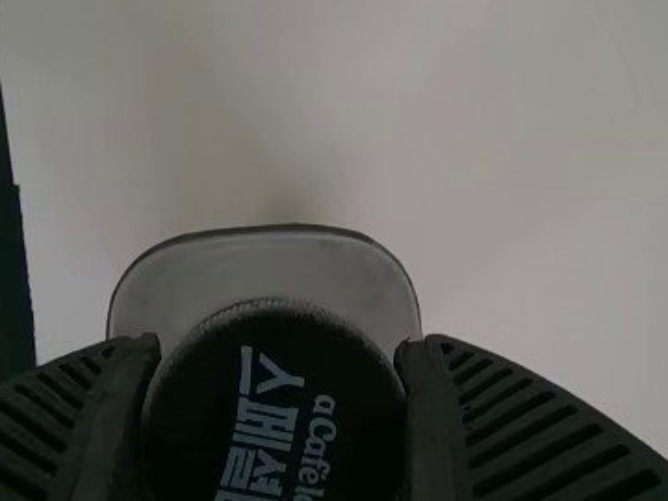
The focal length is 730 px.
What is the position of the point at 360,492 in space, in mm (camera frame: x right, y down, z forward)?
(4, 33, 98)

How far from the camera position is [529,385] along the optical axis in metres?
0.101

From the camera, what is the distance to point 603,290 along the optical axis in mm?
282

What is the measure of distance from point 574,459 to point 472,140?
0.675 feet

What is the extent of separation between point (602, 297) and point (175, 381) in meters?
0.224

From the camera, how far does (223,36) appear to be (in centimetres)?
26.7

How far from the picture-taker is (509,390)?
3.95 inches

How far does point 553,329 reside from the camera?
0.279m

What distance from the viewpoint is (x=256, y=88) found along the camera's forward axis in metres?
0.268

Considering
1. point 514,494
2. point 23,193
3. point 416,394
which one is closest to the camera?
point 514,494

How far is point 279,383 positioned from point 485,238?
0.193 m

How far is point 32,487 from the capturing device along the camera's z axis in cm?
8.1

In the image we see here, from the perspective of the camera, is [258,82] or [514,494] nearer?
[514,494]

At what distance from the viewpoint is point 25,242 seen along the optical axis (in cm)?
25.8

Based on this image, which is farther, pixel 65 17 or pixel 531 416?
pixel 65 17

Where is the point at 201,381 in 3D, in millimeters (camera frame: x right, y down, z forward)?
(-18, 17, 96)

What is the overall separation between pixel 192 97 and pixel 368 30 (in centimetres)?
6.9

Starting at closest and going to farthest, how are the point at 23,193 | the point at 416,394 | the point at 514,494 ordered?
the point at 514,494 → the point at 416,394 → the point at 23,193

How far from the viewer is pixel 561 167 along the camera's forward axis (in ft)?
0.921

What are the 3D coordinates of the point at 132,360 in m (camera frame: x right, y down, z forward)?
(-0.030, 0.017, 0.109)

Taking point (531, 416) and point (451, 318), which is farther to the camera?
point (451, 318)

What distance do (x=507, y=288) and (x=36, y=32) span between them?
19.3cm

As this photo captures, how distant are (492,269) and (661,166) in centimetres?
7.9
